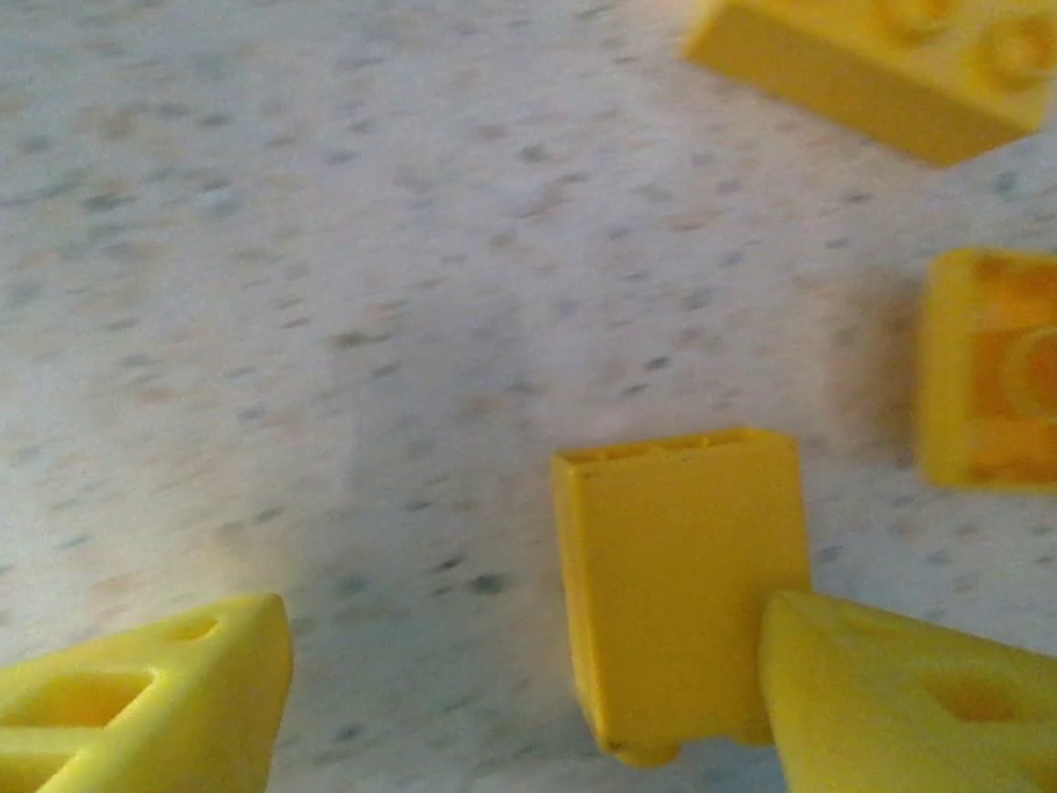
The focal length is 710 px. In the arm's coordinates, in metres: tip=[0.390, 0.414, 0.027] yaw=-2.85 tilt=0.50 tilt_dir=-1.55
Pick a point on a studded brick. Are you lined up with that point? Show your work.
Studded brick: pixel (890, 22)
Where the gripper would land: (509, 599)
Error right in the picture: about 0.048 m
Error up in the picture: about 0.080 m
Picture right, in the arm's axes = (cos(yaw), sin(yaw)) = (cos(-2.85), sin(-2.85)) = (-0.958, -0.287)
Picture up, in the arm's axes = (-sin(yaw), cos(yaw)) = (0.287, -0.958)
Move = error right * picture right + error up * picture up = 0.048 * (-0.958, -0.287) + 0.080 * (0.287, -0.958) = (-0.023, -0.090) m
Goal = tip + move = (0.390, 0.414) + (-0.023, -0.090) = (0.367, 0.324) m
Distance to move = sqrt((-0.023)^2 + (-0.090)^2) = 0.093 m
Lined up (within 0.02 m)? 0.093 >= 0.02, so no
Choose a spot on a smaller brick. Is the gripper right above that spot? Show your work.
Smaller brick: pixel (1008, 367)
Where the gripper would land: (509, 599)
Error right in the picture: about 0.062 m
Error up in the picture: about 0.034 m
Picture right, in the arm's axes = (cos(yaw), sin(yaw)) = (cos(-2.85), sin(-2.85)) = (-0.958, -0.287)
Picture up, in the arm's axes = (-sin(yaw), cos(yaw)) = (0.287, -0.958)
Move = error right * picture right + error up * picture up = 0.062 * (-0.958, -0.287) + 0.034 * (0.287, -0.958) = (-0.050, -0.050) m
Goal = tip + move = (0.390, 0.414) + (-0.050, -0.050) = (0.340, 0.364) m
Distance to move = sqrt((-0.050)^2 + (-0.050)^2) = 0.071 m
Lined up (within 0.02 m)? 0.071 >= 0.02, so no
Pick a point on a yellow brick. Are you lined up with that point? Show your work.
Yellow brick: pixel (680, 585)
Where the gripper would land: (509, 599)
Error right in the picture: about 0.020 m
Error up in the picture: about 0.005 m
Picture right, in the arm's axes = (cos(yaw), sin(yaw)) = (cos(-2.85), sin(-2.85)) = (-0.958, -0.287)
Picture up, in the arm's axes = (-sin(yaw), cos(yaw)) = (0.287, -0.958)
Move = error right * picture right + error up * picture up = 0.020 * (-0.958, -0.287) + 0.005 * (0.287, -0.958) = (-0.018, -0.011) m
Goal = tip + move = (0.390, 0.414) + (-0.018, -0.011) = (0.372, 0.403) m
Distance to move = sqrt((-0.018)^2 + (-0.011)^2) = 0.021 m
Lined up (within 0.02 m)? 0.021 >= 0.02, so no
